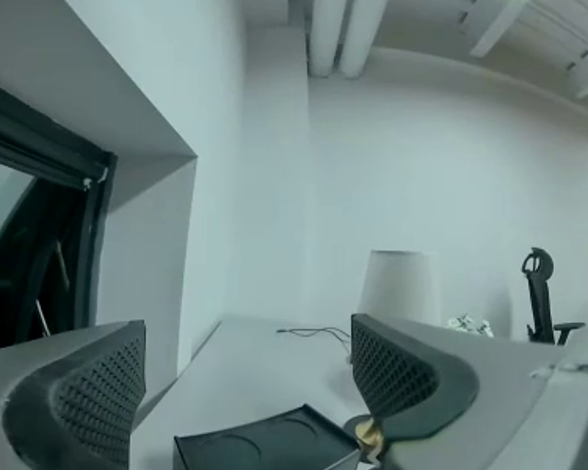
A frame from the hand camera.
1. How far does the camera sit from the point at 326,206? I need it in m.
1.31 m, roughly.
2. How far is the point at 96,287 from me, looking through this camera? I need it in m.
Looks like 0.53 m.
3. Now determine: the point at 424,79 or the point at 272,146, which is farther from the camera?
I think the point at 424,79.
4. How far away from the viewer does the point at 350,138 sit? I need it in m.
The depth is 1.35 m.
